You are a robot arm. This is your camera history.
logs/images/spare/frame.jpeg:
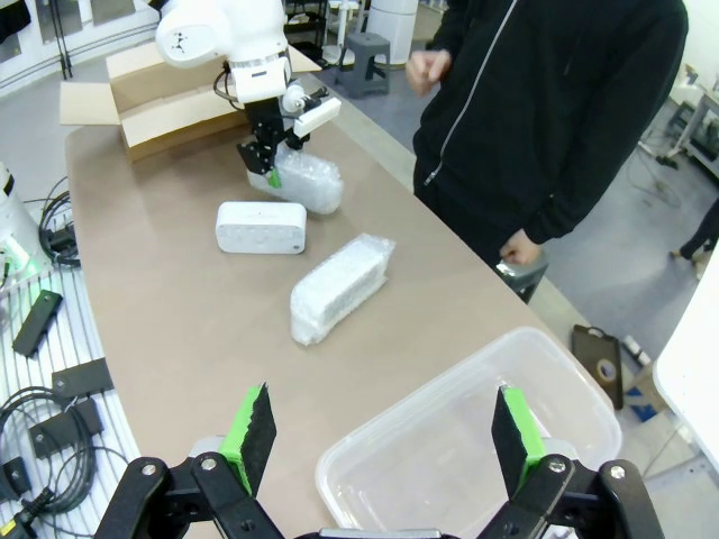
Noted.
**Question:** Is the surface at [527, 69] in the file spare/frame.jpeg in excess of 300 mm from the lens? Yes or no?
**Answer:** yes

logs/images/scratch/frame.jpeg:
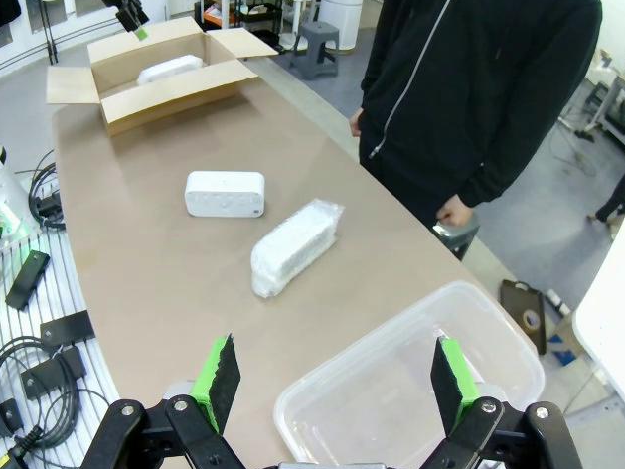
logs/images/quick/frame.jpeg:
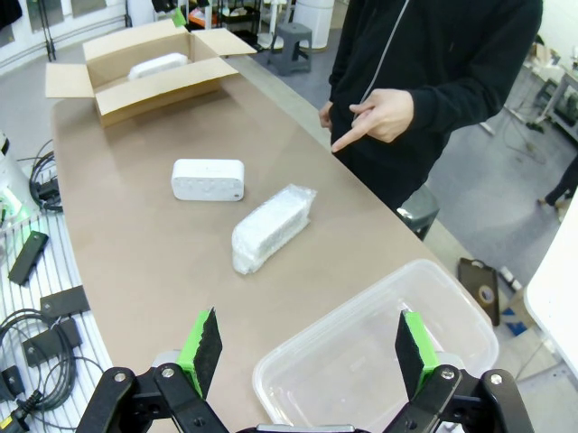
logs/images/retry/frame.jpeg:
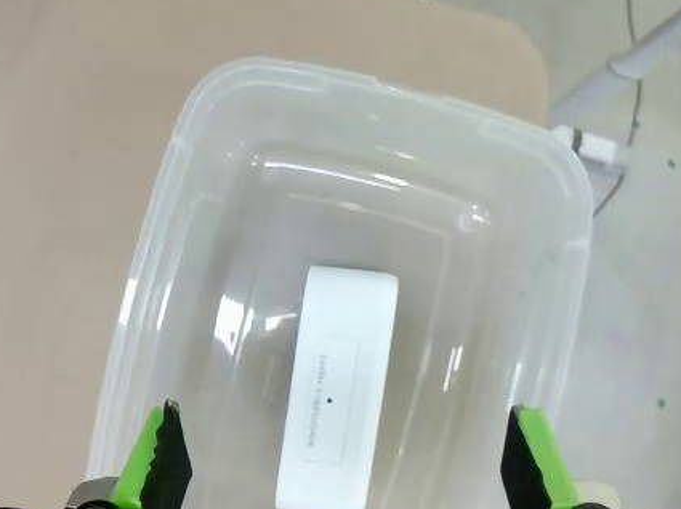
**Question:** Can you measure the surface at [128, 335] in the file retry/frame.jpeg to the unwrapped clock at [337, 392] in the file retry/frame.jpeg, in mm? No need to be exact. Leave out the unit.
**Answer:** 104

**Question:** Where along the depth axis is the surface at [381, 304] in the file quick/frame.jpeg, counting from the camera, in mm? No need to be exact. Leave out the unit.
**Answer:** 500

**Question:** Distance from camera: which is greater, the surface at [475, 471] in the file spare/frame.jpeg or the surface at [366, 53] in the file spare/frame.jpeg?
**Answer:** surface at [366, 53] in the file spare/frame.jpeg

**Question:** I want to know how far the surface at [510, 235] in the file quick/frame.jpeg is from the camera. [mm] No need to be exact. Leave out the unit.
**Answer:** 1963

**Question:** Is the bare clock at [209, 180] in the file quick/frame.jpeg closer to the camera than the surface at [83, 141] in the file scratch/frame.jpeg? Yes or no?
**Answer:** yes

